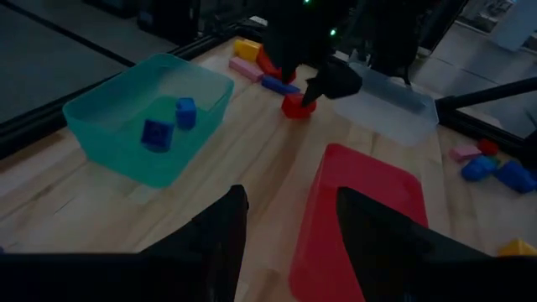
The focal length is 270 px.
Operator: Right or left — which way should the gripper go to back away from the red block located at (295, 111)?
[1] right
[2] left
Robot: [2] left
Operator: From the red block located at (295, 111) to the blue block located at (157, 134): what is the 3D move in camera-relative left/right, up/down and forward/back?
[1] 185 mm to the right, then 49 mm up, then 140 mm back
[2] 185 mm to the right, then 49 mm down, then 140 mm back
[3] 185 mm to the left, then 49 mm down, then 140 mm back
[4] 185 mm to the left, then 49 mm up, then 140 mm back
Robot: [3] 185 mm to the left, then 49 mm down, then 140 mm back
